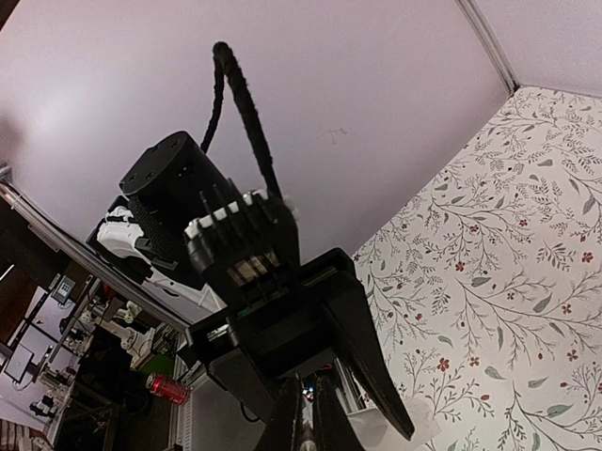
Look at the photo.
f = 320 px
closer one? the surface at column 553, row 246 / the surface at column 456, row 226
the surface at column 553, row 246
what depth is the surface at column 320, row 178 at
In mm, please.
676 millimetres
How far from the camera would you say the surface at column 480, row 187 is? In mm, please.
540 millimetres
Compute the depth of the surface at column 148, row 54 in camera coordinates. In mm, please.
504 millimetres
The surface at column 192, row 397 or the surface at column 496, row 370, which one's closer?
the surface at column 496, row 370
